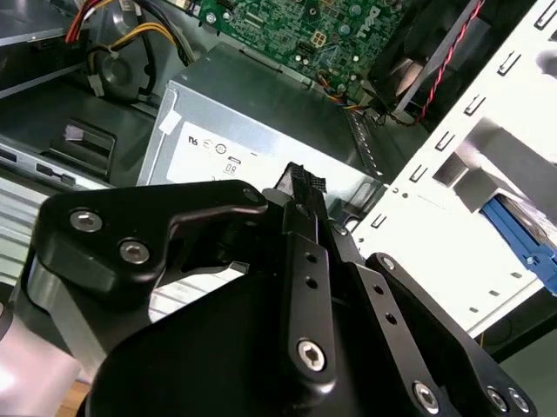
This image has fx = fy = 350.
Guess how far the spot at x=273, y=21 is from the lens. Its depth is about 29.1 centimeters.
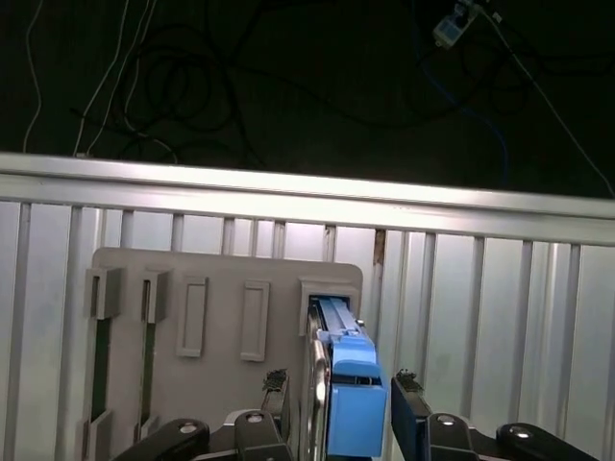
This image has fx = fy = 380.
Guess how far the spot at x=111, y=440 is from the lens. Its depth is about 28.1 centimeters.
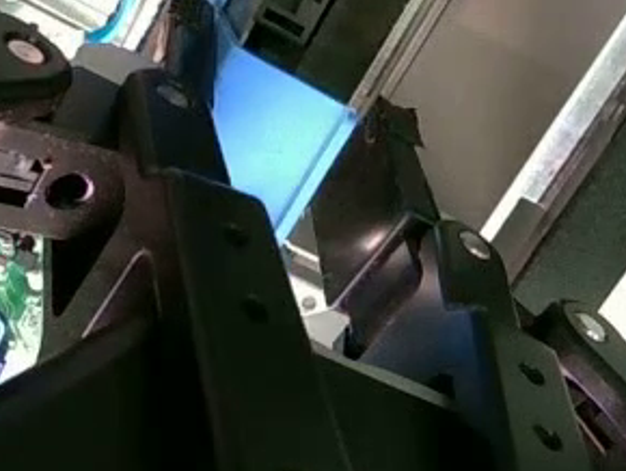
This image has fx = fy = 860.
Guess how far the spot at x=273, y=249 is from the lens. Its depth is about 9.3 centimeters.
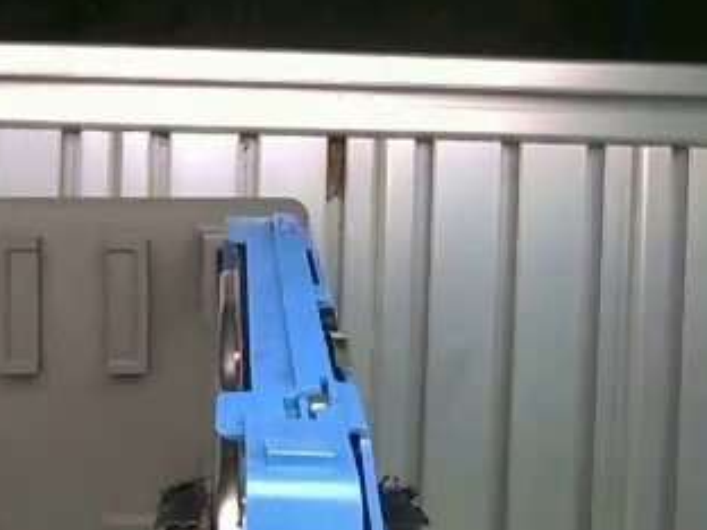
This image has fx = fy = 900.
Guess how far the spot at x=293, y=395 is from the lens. Its depth is about 16.3 centimeters.
